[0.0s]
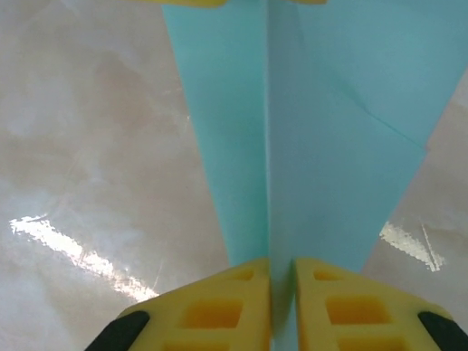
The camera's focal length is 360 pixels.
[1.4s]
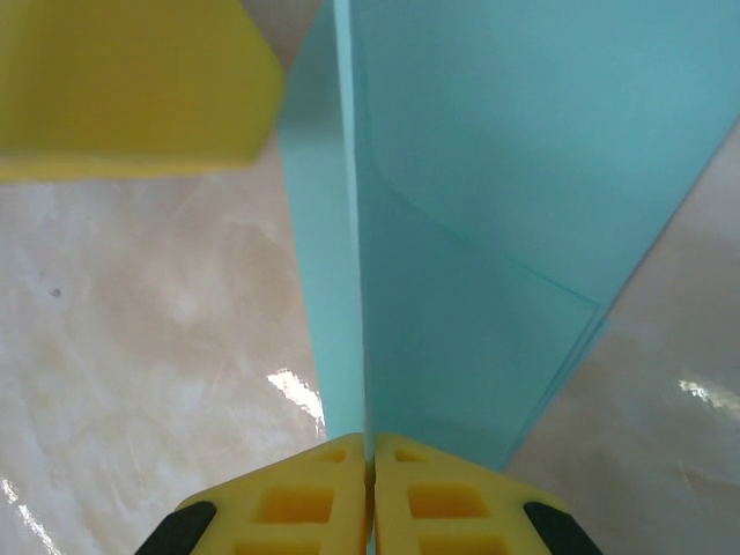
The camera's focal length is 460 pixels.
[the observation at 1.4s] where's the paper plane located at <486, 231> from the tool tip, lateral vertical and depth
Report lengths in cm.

right by 2.4cm, up by 3.9cm, forward by 2.5cm

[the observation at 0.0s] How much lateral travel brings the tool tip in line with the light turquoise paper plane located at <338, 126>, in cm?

right by 1.6cm

